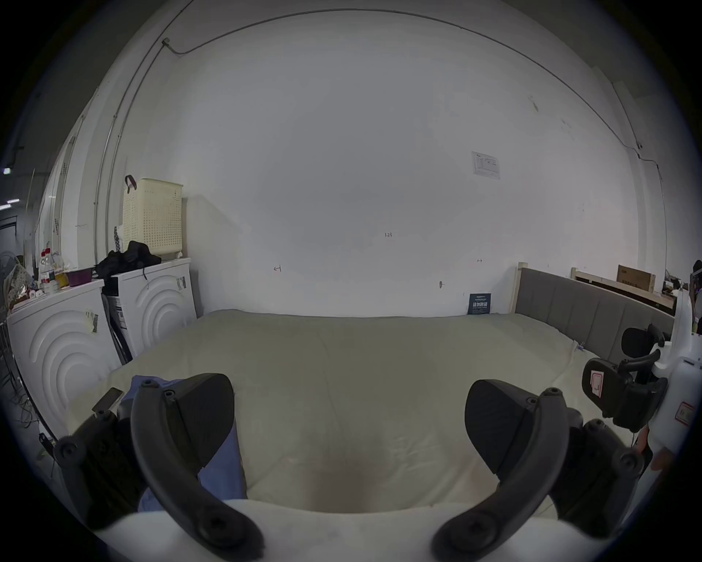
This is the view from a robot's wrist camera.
For this image, determine the depth of point <442, 284>. I need it in inches. Digits only.
47.3
What's the range from the camera to point <306, 307>, in inches? Digits only.
48.5
How far away from the viewer does point <281, 144> sit, in inches? Digits only.
40.7
Is point <246, 301> in excess of 70 inches from the lens? Answer yes or no.
no
Am I right that point <391, 368> is closer to the camera than point <492, 248>, or not? Answer yes or no.
yes
Find the distance between point <246, 114> and the camera. I need it in inches. Digits only.
38.2
